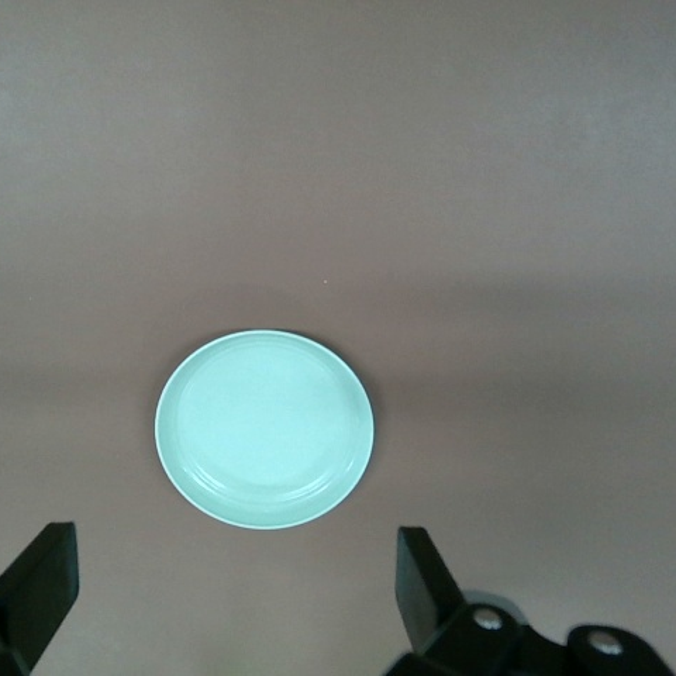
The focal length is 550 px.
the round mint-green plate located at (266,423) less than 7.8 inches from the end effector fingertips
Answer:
no
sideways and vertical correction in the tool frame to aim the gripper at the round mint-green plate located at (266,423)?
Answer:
0.1 inches right / 2.3 inches down
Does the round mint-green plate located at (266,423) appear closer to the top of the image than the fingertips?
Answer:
yes
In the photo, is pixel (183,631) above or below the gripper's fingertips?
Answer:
below
